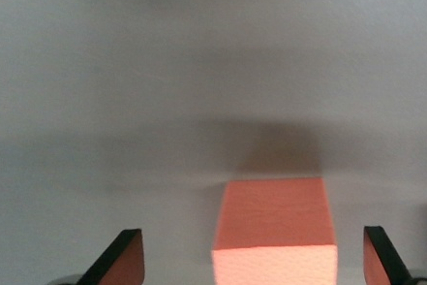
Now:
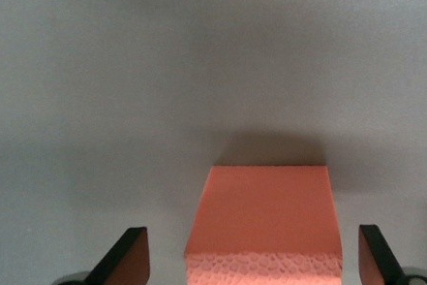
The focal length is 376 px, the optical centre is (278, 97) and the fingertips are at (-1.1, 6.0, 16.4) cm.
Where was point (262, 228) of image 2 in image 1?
[273, 228]
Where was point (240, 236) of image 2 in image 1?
[255, 234]
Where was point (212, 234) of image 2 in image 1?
[233, 232]
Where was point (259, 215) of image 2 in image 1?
[269, 218]
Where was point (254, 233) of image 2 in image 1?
[266, 232]
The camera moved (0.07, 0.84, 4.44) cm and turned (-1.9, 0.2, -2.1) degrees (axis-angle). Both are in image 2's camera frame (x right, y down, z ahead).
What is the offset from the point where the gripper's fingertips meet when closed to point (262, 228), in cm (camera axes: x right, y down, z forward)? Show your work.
Same point in image 1: (273, 228)
Lens distortion: small
Corrected for the turn = (273, 228) rotated by (1.9, -0.2, 2.1) degrees = (267, 214)
Parallax in y = 214 - 228 = -14 px
Pixels from centre = 214 - 97 = 117 px
Depth = (focal length * move down - pixels from centre * move ahead) / parallax = (376 * 0.84 - 117 * 4.44) / (-14) = (315.84 - 519.48) / (-14) = -203.64 / (-14) = 14.5 cm
Right of the camera = (x - centre x) * depth / focal length = (262 - 278) * 14.5 / 376 = -0.6 cm
Down from the camera = (y - centre y) * depth / focal length = (228 - 97) * 14.5 / 376 = 5.1 cm
From the fingertips = (right, down, depth) - fingertips = (-0.6, 5.1, 14.5) - (-1.1, 6.0, 16.4) = (0.5, -0.9, -1.9) cm
Between the fingers? maybe
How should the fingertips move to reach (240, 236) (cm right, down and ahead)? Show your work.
Same point in image 1: (255, 234)
Lens distortion: small, but there's too little parallax to triangulate reliably
Depth by eye: about 14.7 cm
Right of the camera = (x - centre x) * depth / focal length = (240 - 278) * 14.7 / 376 = -1.5 cm
Down from the camera = (y - centre y) * depth / focal length = (236 - 97) * 14.7 / 376 = 5.4 cm
From the fingertips = (right, down, depth) - fingertips = (-1.5, 5.4, 14.7) - (-1.1, 6.0, 16.4) = (-0.4, -0.6, -1.7) cm
Between the fingers? yes
